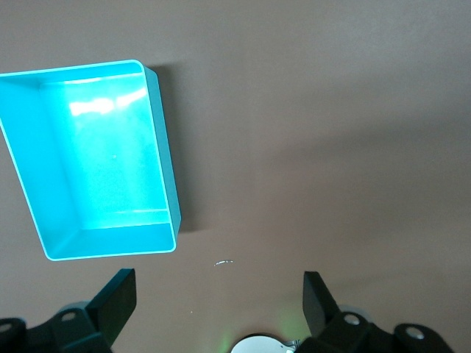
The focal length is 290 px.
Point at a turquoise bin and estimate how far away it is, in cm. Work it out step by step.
Position in the image: (167, 154)
Opposite edges: (79, 66), (99, 256)
Apparent size = sqrt((99 - 79)**2 + (256 - 66)**2) = 191 px
Physical size ~ 32.7 cm
Distance = focal length * physical size / apparent size = 290 * 32.7 / 191 = 49.6 cm
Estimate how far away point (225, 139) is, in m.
0.548
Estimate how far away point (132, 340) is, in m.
0.706
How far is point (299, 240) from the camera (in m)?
0.614
